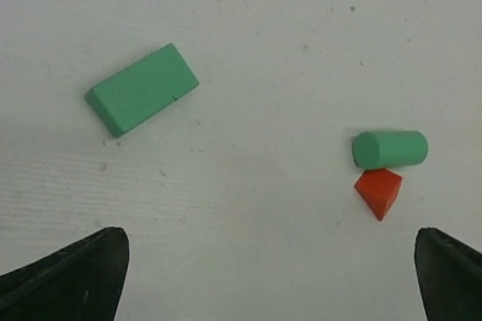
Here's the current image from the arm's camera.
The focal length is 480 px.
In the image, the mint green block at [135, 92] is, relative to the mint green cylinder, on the left.
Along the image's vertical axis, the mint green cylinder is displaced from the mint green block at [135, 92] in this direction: down.
